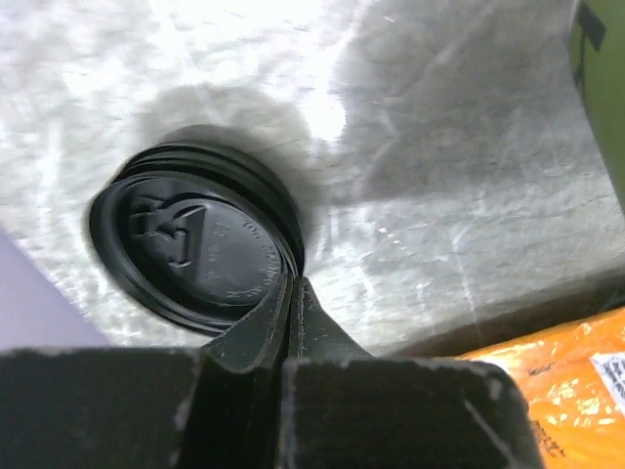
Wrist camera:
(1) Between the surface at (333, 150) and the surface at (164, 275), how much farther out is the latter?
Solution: The surface at (164, 275) sits 2.7 cm further back.
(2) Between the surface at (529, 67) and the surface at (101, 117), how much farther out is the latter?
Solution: The surface at (101, 117) sits 5.4 cm further back.
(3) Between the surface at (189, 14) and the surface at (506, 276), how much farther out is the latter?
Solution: The surface at (506, 276) sits 3.9 cm further back.
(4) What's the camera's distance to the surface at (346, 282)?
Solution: About 20.1 cm.
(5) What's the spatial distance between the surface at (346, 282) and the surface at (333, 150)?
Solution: Straight line: 7.6 cm.
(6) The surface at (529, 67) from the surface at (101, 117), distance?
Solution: ~17.1 cm
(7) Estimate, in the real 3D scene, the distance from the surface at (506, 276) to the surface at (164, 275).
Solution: 15.7 cm or so.
